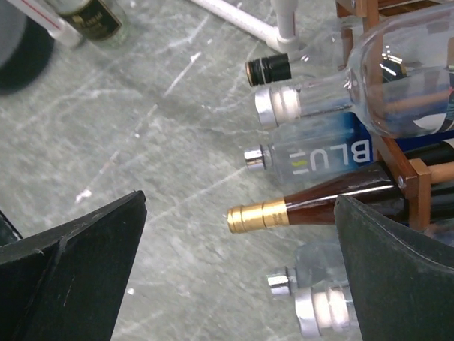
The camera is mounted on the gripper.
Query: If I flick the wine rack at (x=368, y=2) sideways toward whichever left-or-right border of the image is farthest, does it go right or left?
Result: Left.
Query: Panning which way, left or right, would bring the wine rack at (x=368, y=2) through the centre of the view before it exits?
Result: Right.
